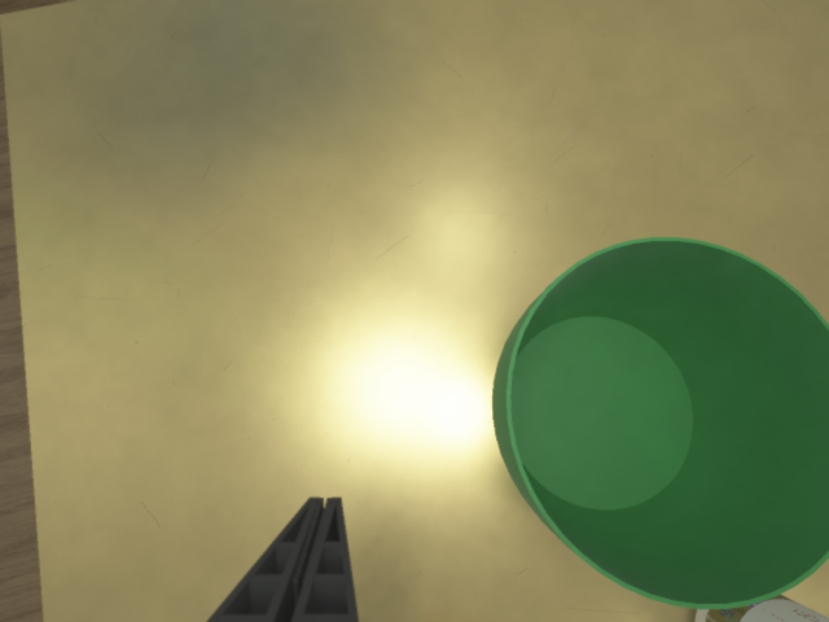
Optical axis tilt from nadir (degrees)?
12
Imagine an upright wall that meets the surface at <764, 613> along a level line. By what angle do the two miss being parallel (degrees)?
0
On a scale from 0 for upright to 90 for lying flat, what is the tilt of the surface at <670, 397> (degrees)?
90
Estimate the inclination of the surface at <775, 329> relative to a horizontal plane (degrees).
88
